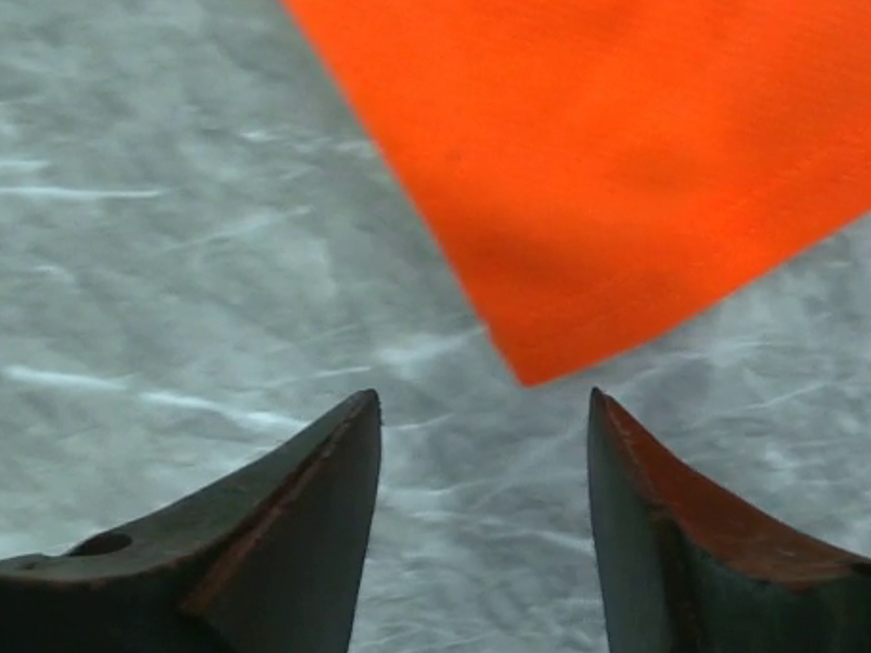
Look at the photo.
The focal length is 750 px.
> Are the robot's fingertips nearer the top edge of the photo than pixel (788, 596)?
Yes.
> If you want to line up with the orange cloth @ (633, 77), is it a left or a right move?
Compared with the jaws, the orange cloth is off to the right.
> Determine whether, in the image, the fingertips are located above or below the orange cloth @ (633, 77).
The fingertips appear below the orange cloth @ (633, 77) in the image.
